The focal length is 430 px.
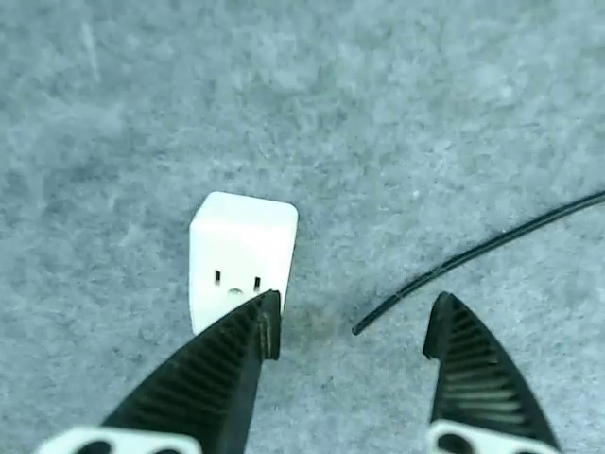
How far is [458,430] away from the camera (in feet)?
0.247

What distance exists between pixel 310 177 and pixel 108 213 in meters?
0.065

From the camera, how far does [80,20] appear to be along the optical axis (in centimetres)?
10.9

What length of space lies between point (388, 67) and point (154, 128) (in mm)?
68

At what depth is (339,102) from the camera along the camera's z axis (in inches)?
4.71

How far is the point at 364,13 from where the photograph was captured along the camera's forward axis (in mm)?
108

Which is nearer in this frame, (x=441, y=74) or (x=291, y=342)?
(x=441, y=74)

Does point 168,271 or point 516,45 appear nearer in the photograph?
point 516,45

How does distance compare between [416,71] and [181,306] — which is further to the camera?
[181,306]

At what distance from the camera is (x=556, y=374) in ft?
0.593

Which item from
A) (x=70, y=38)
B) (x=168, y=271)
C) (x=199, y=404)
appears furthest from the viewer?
(x=168, y=271)

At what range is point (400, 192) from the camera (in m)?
0.135

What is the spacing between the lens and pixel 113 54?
11.3 cm

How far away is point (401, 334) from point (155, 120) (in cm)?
11.7

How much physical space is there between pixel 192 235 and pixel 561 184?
115 millimetres

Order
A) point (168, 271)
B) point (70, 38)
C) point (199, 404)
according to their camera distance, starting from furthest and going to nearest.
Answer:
point (168, 271)
point (70, 38)
point (199, 404)

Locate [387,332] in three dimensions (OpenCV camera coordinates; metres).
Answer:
(0.028, 0.041, 0.167)

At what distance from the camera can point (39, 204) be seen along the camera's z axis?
134 mm

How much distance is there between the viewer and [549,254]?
0.149 meters

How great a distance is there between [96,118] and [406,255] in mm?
105

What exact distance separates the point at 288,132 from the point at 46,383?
0.147 m

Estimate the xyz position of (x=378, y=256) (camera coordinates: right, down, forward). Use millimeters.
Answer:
(22, 10, 148)

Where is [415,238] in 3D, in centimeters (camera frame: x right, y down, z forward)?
(3.4, 0.4, 14.4)
